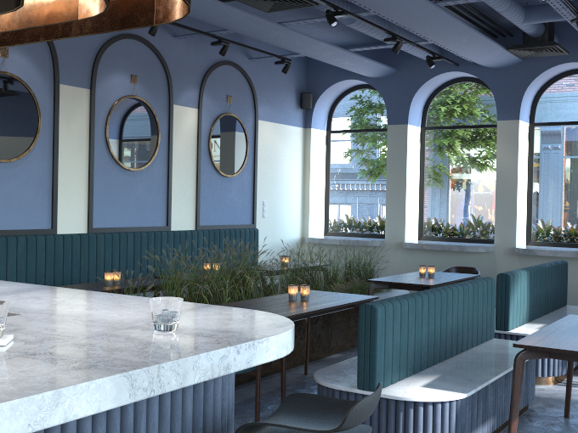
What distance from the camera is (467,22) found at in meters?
9.70

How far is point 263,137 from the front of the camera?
10754 millimetres

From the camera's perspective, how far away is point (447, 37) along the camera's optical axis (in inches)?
326

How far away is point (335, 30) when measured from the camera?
34.0 feet

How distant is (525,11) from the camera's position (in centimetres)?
829

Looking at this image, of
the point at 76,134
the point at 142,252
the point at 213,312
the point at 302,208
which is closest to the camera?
the point at 213,312

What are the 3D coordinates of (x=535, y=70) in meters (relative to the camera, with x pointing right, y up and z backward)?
(3.21, 1.91, -9.79)

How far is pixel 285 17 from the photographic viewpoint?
966 centimetres

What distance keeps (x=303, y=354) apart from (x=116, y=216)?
109 inches

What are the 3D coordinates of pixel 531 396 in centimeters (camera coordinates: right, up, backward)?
(181, -134, -561)

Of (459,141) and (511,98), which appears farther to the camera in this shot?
(459,141)

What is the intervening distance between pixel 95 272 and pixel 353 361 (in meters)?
3.85

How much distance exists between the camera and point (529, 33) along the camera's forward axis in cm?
883

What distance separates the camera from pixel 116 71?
8316 mm

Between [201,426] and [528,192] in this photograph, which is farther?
[528,192]

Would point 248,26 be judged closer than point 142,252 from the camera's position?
Yes

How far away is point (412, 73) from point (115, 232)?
4.91 m

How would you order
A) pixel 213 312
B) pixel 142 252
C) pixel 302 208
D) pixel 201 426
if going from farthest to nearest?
pixel 302 208
pixel 142 252
pixel 213 312
pixel 201 426

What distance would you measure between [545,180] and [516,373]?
21.3 feet

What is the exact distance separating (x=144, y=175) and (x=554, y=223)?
18.0ft

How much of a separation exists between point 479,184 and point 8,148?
644cm

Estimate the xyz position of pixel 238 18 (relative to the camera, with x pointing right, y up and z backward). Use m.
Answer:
(-0.52, 2.05, -7.76)

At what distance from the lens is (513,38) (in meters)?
9.94
